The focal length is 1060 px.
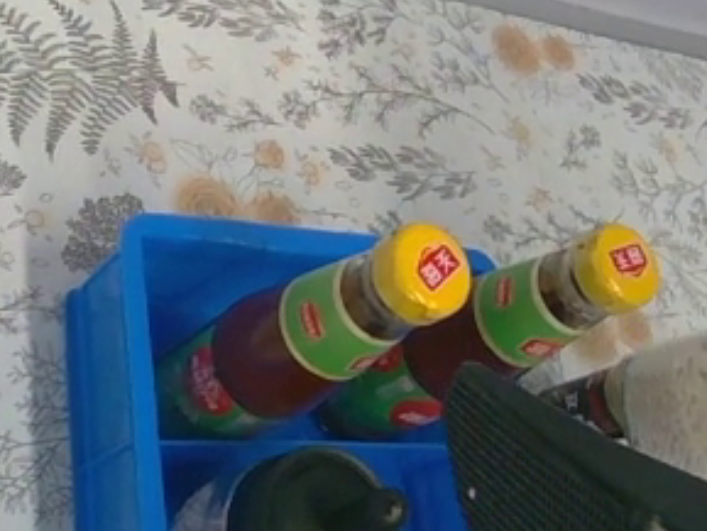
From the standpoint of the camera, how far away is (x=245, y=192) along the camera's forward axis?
0.572 metres

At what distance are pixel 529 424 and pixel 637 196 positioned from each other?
0.660 meters

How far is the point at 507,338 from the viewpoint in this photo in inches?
17.27

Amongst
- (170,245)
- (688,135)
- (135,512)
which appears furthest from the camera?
(688,135)

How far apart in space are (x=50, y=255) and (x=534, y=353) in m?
0.225

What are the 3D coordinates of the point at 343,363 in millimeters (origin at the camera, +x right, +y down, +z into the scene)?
(-5, 35, 385)

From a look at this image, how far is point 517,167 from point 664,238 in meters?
0.125

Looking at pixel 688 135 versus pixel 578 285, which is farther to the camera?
pixel 688 135

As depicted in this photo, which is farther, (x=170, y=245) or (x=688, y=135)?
(x=688, y=135)

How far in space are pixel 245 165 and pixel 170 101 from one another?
0.178 feet

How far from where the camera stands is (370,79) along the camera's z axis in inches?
25.92

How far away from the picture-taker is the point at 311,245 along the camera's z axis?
0.475 m

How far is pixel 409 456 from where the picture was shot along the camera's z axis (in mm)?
510

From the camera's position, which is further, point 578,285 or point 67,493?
point 67,493

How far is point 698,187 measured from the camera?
2.629ft

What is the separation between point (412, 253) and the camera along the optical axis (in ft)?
1.151

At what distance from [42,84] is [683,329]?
446mm

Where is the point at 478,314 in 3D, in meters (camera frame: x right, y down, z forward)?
(0.048, 0.020, 0.447)

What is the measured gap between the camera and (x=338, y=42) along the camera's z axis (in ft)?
2.147

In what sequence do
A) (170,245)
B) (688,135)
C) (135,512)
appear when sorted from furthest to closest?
(688,135), (170,245), (135,512)

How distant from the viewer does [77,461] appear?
17.88 inches

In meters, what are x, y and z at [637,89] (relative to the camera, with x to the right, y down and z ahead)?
(0.199, -0.128, 0.805)

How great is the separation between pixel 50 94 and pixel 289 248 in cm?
16.0
